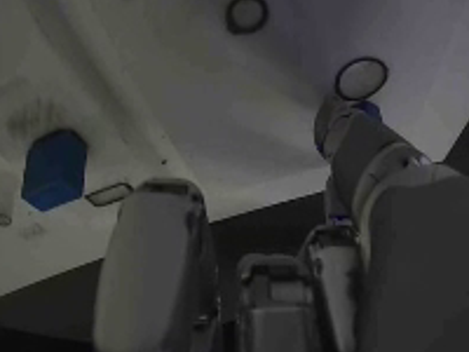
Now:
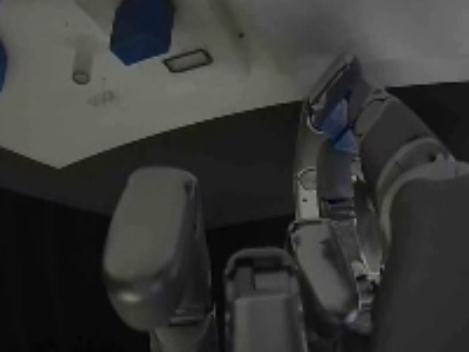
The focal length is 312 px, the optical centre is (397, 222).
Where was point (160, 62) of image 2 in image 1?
[81, 199]
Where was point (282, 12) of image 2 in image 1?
[201, 138]
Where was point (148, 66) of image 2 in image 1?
[67, 207]
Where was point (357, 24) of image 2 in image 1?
[284, 139]
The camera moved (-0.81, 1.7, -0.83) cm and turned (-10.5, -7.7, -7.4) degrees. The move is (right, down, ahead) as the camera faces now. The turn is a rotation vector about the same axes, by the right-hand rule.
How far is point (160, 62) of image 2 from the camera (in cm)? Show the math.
In image 1: (81, 199)
Lens distortion: too large to triangulate
Depth by eye ≈ 11.7 cm
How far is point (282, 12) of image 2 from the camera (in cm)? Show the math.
In image 1: (201, 138)
Lens distortion: too large to triangulate
Depth by eye ≈ 11.9 cm
